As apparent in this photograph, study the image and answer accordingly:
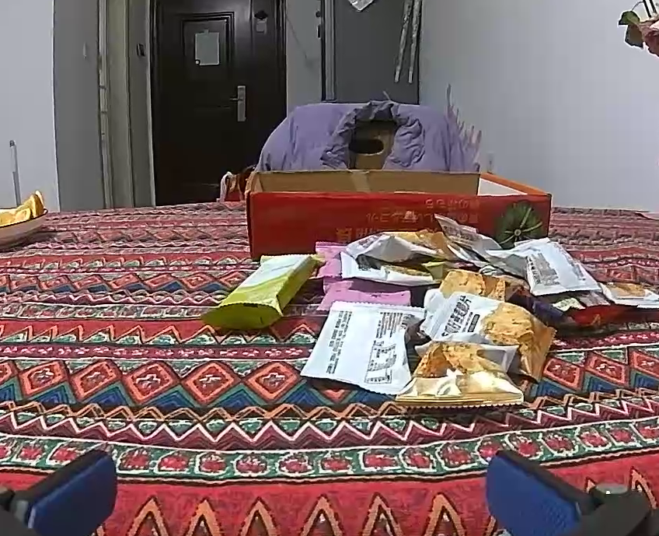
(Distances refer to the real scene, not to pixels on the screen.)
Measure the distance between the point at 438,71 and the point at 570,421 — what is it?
9.464 ft

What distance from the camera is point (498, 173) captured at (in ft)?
6.987

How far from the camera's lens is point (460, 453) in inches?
9.77

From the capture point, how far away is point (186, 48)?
4.717m

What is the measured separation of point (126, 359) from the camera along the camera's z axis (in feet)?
1.146

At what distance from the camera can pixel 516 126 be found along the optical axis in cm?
194.5

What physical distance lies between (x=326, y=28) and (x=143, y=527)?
330.8 centimetres

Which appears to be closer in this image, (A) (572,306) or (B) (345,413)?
(B) (345,413)

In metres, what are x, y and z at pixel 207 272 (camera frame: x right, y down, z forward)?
(-0.116, 0.004, 0.547)

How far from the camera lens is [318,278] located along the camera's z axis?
50.6 cm

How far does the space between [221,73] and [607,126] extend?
405.2cm

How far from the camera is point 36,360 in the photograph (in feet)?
1.123

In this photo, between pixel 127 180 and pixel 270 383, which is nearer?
pixel 270 383

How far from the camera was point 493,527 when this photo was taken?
0.684ft

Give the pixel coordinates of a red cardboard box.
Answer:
(398, 218)

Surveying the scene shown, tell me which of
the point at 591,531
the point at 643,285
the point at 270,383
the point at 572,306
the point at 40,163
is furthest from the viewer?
the point at 40,163

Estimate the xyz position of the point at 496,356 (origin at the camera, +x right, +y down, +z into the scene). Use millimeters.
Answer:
(95, 49, 318)

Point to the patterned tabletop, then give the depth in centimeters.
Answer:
(75,370), 32.9 centimeters

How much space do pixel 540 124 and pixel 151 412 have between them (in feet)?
5.710
